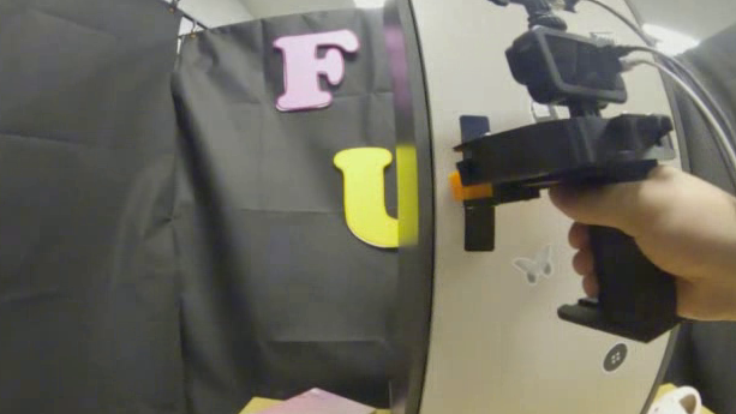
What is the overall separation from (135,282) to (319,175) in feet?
2.081

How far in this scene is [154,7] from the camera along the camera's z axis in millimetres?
1075

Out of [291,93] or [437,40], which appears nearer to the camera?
[437,40]

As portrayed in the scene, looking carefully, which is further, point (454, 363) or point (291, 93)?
point (291, 93)

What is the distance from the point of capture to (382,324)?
104.8 centimetres

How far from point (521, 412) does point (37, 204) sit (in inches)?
40.62

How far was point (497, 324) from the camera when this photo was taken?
423 millimetres

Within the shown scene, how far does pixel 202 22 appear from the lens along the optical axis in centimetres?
139.6

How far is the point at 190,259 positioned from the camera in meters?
1.032

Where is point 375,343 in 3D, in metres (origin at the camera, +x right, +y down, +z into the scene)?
(0.036, 0.438, 1.038)

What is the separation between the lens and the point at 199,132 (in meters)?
1.108

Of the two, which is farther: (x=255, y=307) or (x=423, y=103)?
(x=255, y=307)

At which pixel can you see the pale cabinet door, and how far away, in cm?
[521, 367], 42.4 cm

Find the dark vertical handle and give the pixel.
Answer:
(476, 199)

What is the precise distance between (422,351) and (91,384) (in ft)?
2.755

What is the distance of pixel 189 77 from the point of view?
1.160 m

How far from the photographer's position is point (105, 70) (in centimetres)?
84.9

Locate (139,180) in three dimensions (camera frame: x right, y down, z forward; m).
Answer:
(-0.641, -0.100, 0.956)

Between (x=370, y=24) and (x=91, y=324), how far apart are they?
1364 mm
